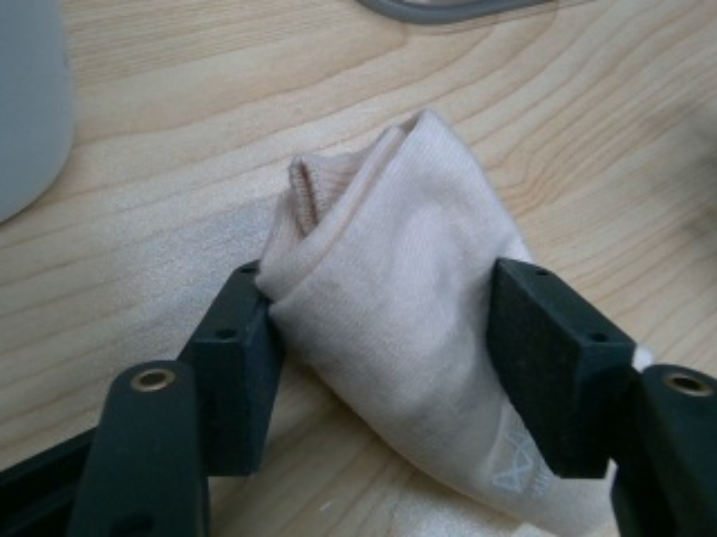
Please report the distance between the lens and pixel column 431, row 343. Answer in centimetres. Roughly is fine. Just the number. 8
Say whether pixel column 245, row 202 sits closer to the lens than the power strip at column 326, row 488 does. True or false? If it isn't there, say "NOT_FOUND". NOT_FOUND
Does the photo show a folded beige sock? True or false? true
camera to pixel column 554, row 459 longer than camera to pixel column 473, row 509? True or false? false
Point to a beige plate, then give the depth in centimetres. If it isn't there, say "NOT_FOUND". NOT_FOUND
